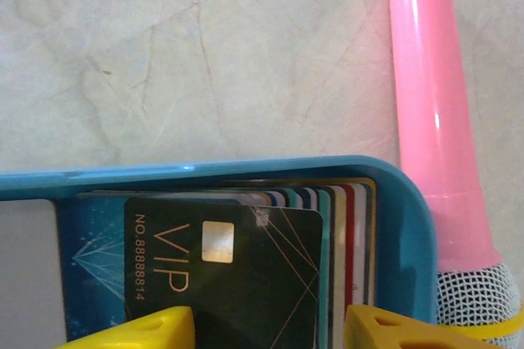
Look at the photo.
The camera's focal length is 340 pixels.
What's the distance to the black VIP card seen at (242, 274) from the camera position? 3.6 inches.
Could you tell me how far to the left or right the black VIP card seen at (242, 274) is from the fingers? 0.3 inches to the left.
